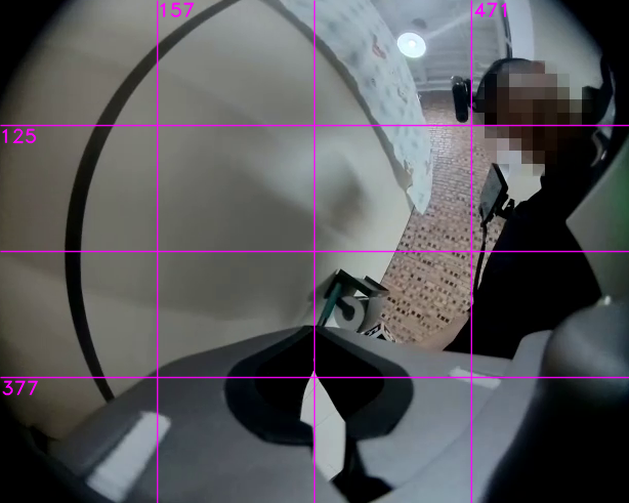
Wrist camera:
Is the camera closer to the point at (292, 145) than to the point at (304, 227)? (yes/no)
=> yes
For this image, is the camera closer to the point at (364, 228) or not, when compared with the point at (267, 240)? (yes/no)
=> no
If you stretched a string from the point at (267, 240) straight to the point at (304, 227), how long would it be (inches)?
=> about 3.0in
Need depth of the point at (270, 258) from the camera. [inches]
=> about 10.3in
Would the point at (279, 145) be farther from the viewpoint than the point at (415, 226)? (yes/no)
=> no
